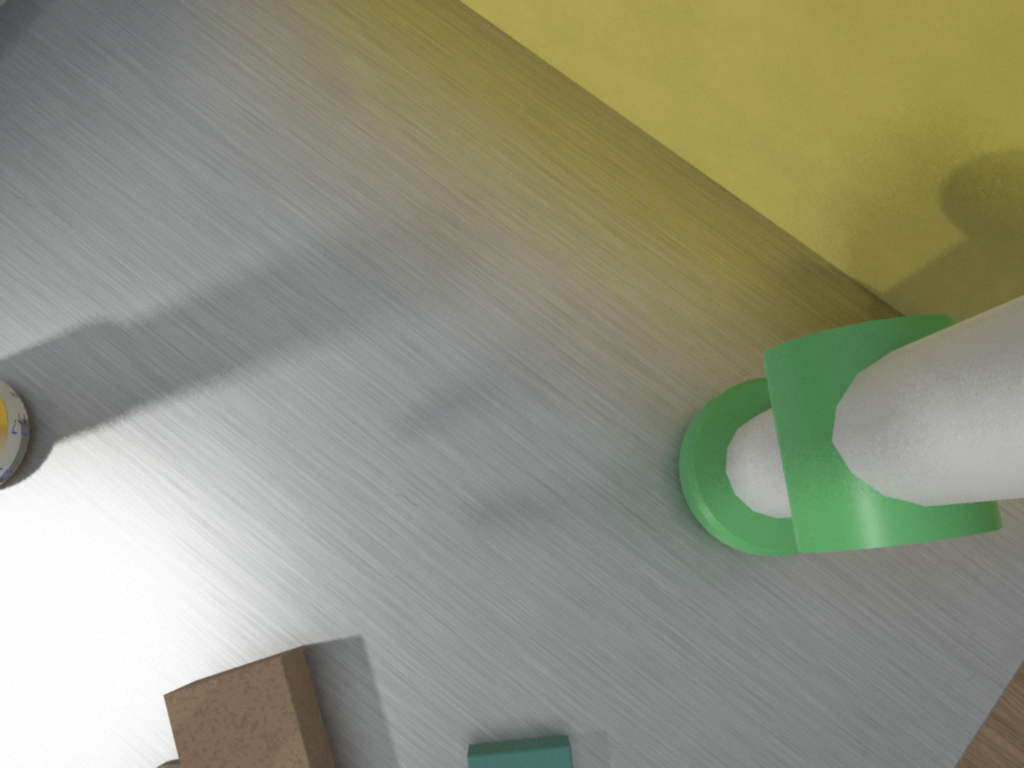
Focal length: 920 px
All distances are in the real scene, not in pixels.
Please compute the straight-line distance between the spot at pixel [74, 95] and the spot at pixel [903, 389].

594 mm.

Please compute the straight-line distance between the spot at pixel [845, 389] and the spot at pixel [583, 414].

246 mm.

Please compute the straight-line distance between the spot at pixel [693, 479] and the spot at pixel [884, 328].

211 mm.

the spot at pixel [903, 389] further from lens than the spot at pixel [693, 479]
Write 1 for yes and 0 for no.

0

Need depth of the spot at pixel [74, 95] from the camera.

656 mm.

How far back is the spot at pixel [994, 742] relative to the spot at pixel [845, 389], as seen by the camera?

1012 mm.

Tell me the distance from the viewpoint to the spot at pixel [583, 414].

618 mm.

